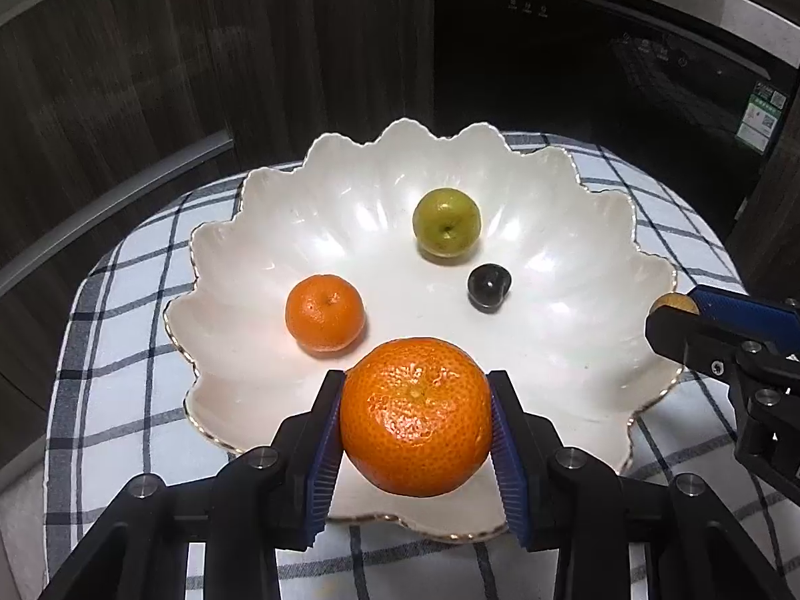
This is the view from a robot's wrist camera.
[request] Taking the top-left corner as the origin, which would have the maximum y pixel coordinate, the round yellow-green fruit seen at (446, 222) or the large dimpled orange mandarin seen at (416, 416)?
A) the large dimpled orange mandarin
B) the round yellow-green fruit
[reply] A) the large dimpled orange mandarin
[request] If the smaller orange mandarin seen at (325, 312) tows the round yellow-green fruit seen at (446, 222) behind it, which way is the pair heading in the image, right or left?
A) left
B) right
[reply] A) left
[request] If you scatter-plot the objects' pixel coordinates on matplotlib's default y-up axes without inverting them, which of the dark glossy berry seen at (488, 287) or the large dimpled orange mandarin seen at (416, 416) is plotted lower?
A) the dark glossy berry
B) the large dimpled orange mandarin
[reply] A) the dark glossy berry
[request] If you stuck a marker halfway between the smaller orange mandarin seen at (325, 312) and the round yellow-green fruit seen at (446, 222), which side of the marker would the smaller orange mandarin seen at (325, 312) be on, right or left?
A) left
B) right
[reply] A) left
